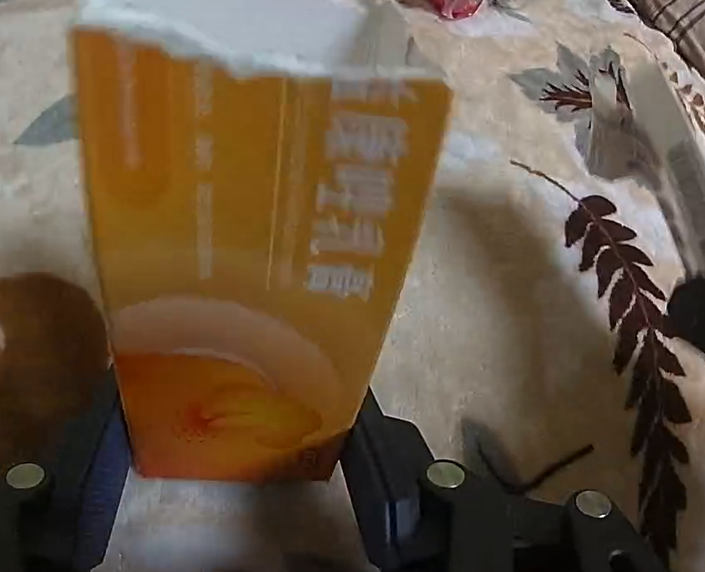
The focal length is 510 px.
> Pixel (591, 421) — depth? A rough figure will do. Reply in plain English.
Relative to the camera, pixel (591, 421) sits at a depth of 16 cm.
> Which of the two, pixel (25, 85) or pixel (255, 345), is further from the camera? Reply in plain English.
Of pixel (25, 85) and pixel (255, 345), the one farther from the camera is pixel (25, 85).
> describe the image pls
A black gripper holds an open, torn-top orange box with white lettering above a light fabric printed with leaves.
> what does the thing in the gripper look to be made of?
thin cardboard
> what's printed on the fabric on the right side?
dark reddish-brown leaves on a stem
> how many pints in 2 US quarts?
4 pints
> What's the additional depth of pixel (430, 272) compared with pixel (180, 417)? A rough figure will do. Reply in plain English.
Seen from the camera, pixel (430, 272) lies further off than pixel (180, 417) by about 9 cm.
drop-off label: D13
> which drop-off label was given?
The drop-off label is D13.
